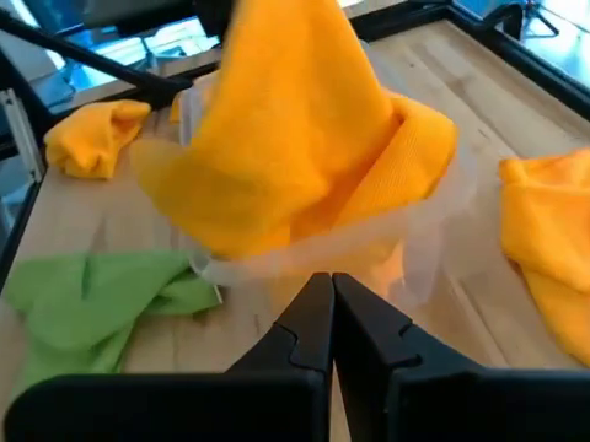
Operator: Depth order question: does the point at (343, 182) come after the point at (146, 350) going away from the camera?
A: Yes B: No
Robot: B
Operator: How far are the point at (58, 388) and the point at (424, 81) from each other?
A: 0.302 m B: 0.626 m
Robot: B
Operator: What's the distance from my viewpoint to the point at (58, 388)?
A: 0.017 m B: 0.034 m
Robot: B
